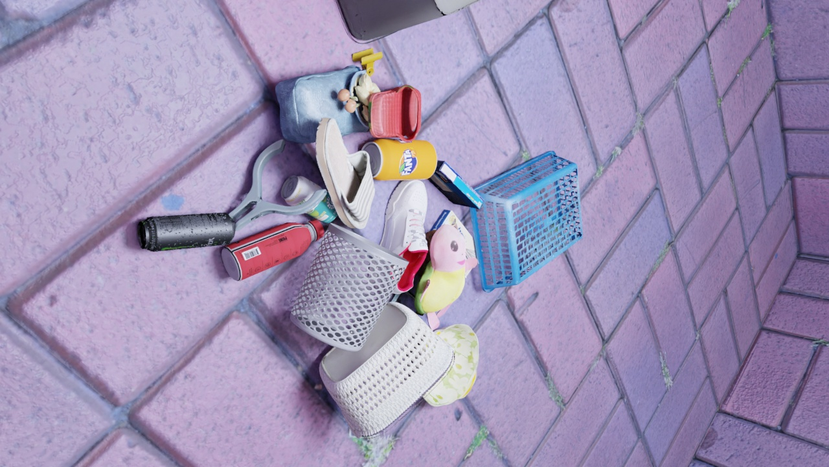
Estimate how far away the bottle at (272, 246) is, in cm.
101.5
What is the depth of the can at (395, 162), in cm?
115.4
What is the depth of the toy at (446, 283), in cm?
122.4
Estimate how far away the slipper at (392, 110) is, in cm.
109.6
